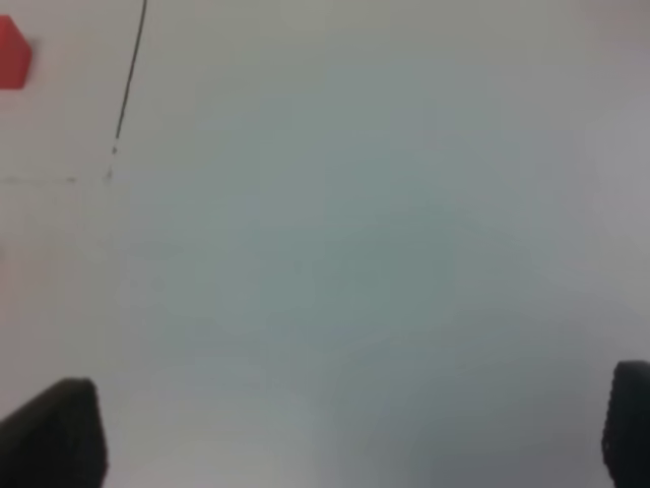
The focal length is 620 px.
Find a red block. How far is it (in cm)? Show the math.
Position in the image: (14, 48)
Opposite edges: (15, 25), (15, 88)
Apparent size = 88 - 25 = 63 px
Physical size ~ 4.6 cm
Depth = focal length * physical size / apparent size = 620 * 4.6 / 63 = 45.3 cm
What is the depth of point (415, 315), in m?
0.415
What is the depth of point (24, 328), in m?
0.406
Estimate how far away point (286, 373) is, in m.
0.398
